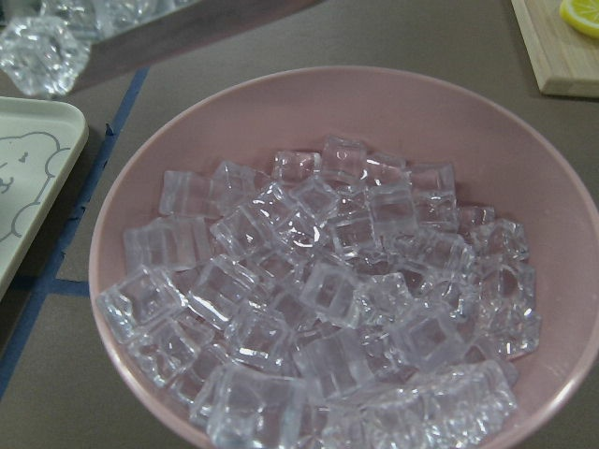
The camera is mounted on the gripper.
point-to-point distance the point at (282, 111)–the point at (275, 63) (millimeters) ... 166
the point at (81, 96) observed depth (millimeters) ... 361
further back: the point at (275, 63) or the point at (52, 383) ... point at (275, 63)
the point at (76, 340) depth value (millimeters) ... 249
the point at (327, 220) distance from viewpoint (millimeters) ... 230
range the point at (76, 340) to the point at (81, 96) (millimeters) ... 213
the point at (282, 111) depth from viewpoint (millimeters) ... 241
